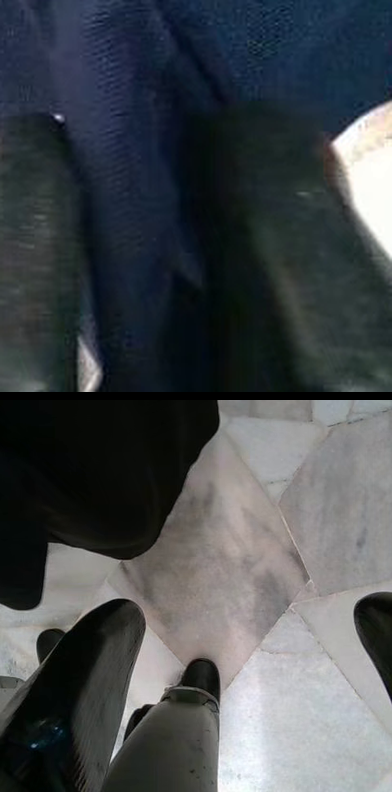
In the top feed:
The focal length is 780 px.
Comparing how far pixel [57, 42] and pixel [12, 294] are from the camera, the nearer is pixel [12, 294].
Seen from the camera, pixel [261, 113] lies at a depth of 84 millimeters.
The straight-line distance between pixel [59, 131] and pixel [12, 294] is 22 millimeters.
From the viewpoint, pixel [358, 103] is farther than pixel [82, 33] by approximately 58 millimeters.
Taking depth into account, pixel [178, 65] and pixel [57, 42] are 14 millimeters apart.
